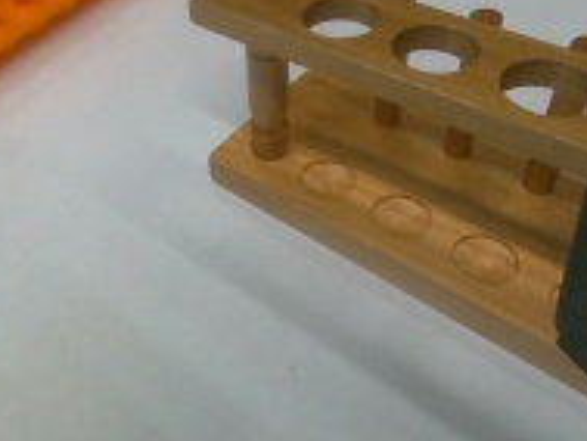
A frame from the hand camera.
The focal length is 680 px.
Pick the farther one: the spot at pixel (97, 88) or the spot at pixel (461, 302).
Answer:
The spot at pixel (97, 88) is further.
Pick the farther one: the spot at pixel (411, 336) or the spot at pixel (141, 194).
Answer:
The spot at pixel (141, 194) is further.
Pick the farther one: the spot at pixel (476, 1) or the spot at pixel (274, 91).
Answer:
The spot at pixel (476, 1) is further.
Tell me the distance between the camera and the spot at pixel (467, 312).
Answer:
I'd estimate 0.225 meters.
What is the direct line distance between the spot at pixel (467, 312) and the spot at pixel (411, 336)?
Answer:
0.019 meters or so.
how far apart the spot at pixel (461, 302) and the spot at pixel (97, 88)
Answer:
Approximately 0.191 meters.
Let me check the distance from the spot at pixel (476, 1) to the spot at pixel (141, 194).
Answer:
The distance is about 0.199 meters.
